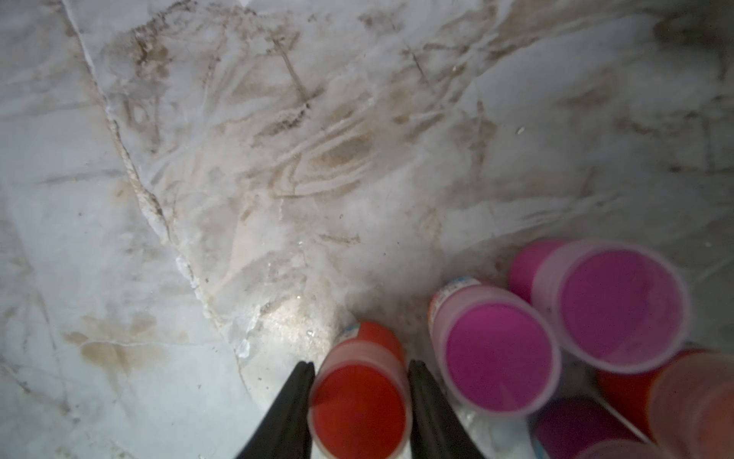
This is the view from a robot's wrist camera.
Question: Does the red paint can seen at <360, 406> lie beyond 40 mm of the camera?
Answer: yep

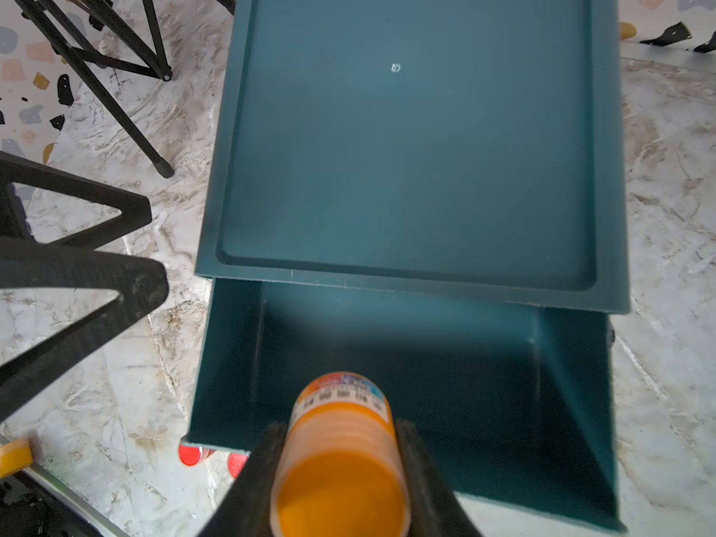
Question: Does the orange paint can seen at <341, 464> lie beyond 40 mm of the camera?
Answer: yep

